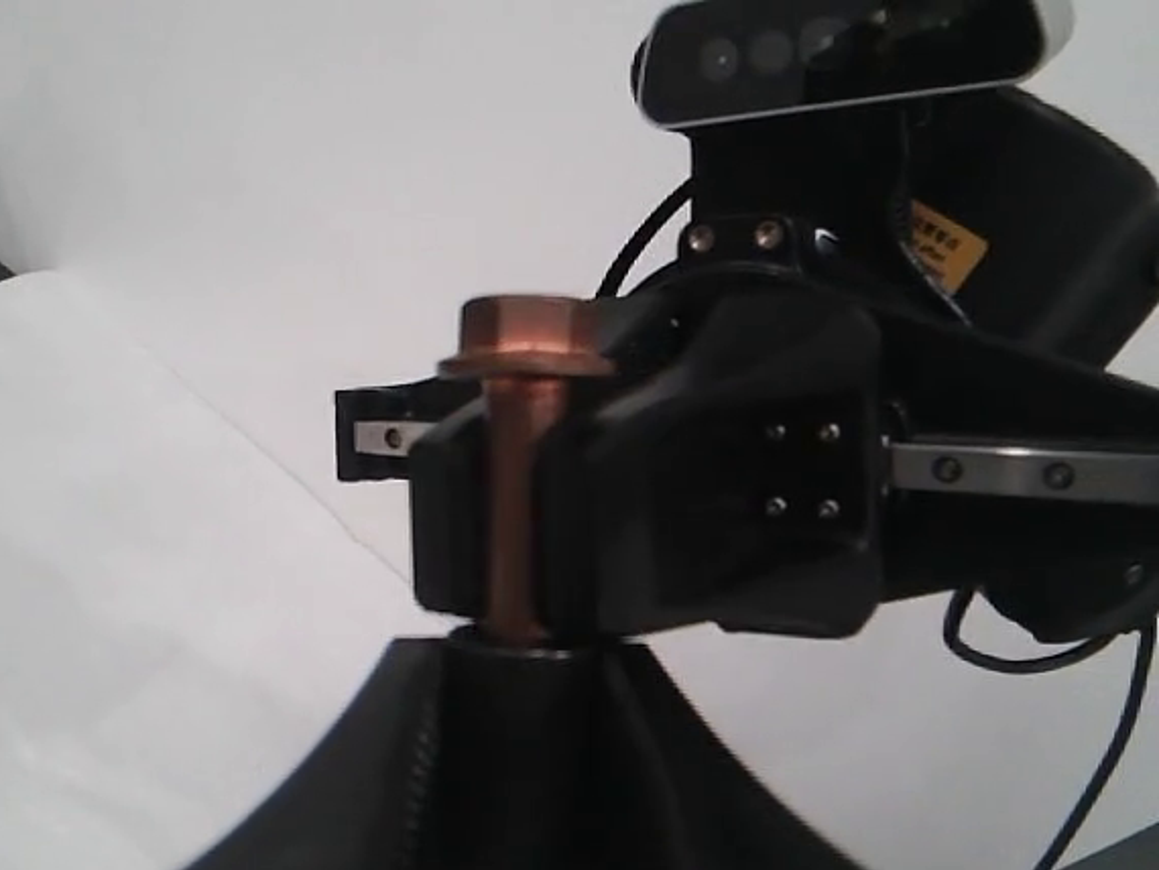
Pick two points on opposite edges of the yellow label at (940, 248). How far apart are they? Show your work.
True span ≈ 1.2 cm
Edges: (913, 230), (972, 270)
Span in pixels = √((972 − 913)² + (270 − 230)²) = 71 px
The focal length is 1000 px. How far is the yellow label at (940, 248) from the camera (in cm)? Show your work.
Depth = focal length × true span / span in pixels = 1000 × 1.2 / 71 = 16.9 cm
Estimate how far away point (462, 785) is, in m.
0.105
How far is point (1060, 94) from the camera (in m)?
0.559
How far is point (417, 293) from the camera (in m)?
0.705
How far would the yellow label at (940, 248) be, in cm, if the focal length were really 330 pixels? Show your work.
Depth = focal length × true span / span in pixels = 330 × 1.2 / 71 = 5.6 cm
